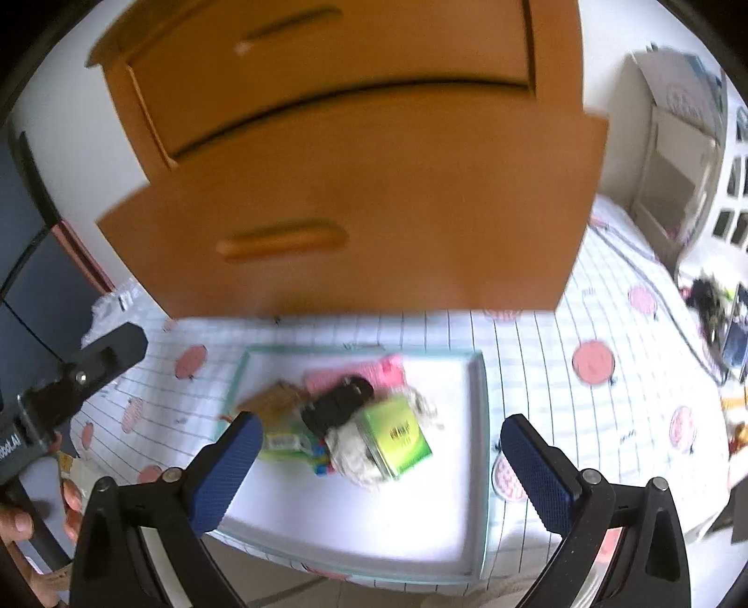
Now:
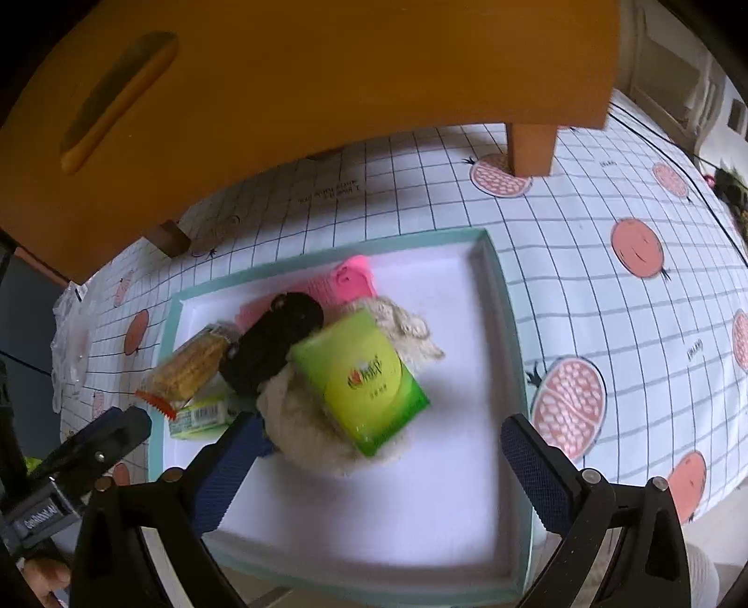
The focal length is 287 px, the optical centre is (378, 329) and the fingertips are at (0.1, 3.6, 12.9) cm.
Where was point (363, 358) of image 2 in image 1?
[400, 423]
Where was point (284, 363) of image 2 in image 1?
[348, 418]
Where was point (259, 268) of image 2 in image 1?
[319, 346]
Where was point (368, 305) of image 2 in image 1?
[402, 390]
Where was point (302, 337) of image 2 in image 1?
[361, 404]
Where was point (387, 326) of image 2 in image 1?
[411, 405]
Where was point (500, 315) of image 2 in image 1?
[482, 408]
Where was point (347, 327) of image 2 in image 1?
[393, 404]
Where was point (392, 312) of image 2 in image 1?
[415, 397]
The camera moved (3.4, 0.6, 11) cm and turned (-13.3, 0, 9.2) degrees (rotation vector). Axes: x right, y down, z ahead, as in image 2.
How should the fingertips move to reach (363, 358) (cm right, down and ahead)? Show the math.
In image 1: (400, 423)
Lens distortion: small
Without the rotation = (400, 423) rotated by (13.3, 0, -9.2) degrees = (408, 349)
Shift in x = 408 - 363 = 45 px
Pixels from centre = 408 - 378 = 30 px
Depth = (focal length * move right - pixels from centre * move ahead) / shift = (287 * 3.4 - 30 * 11) / 45 = (975.8 - 330) / 45 = 645.8 / 45 = 14.4 cm
Right of the camera = (x - centre x) * depth / focal length = (363 - 378) * 14.4 / 287 = -0.8 cm
Down from the camera = (y - centre y) * depth / focal length = (358 - 329) * 14.4 / 287 = 1.5 cm
Offset = (right, down, depth) - fingertips = (-0.8, 1.5, 14.4) - (0.1, 3.6, 12.9) = (-0.9, -2.1, 1.5) cm
Would the fingertips close on that exact spot? no
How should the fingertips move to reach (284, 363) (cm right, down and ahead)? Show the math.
In image 1: (348, 418)
Lens distortion: small
Without the rotation = (348, 418) rotated by (13.3, 0, -9.2) degrees = (358, 352)
Shift in x = 358 - 284 = 74 px
Pixels from centre = 358 - 378 = -20 px
Depth = (focal length * move right - pixels from centre * move ahead) / shift = (287 * 3.4 - (-20) * 11) / 74 = (975.8 - (-220)) / 74 = 1195.8 / 74 = 16.2 cm
Right of the camera ~ -5.5 cm
Down from the camera ~ 2.0 cm
Offset = (right, down, depth) - fingertips = (-5.5, 2.0, 16.2) - (0.1, 3.6, 12.9) = (-5.6, -1.6, 3.3) cm
Would the fingertips close on that exact spot? no
